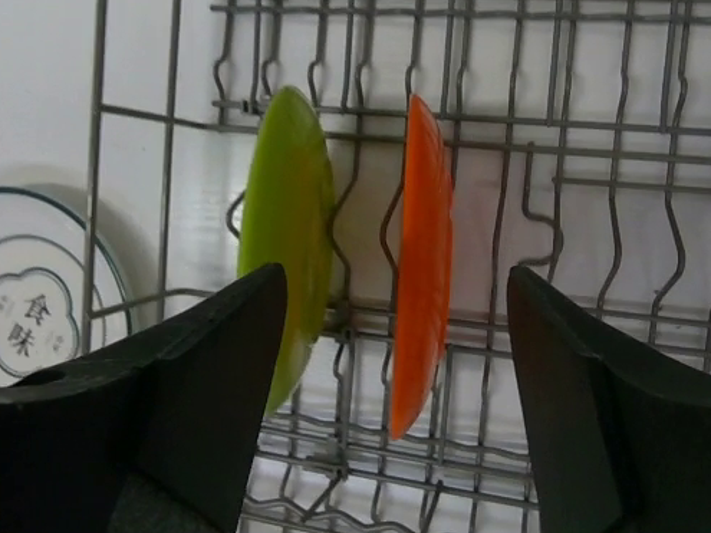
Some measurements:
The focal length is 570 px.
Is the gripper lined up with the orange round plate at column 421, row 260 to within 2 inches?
Yes
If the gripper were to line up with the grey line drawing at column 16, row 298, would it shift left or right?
Left
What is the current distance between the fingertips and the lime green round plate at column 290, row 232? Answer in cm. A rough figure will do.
8 centimetres
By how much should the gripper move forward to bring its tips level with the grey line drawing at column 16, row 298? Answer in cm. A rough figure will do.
11 centimetres
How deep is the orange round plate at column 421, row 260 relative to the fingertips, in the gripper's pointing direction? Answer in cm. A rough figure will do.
3 centimetres
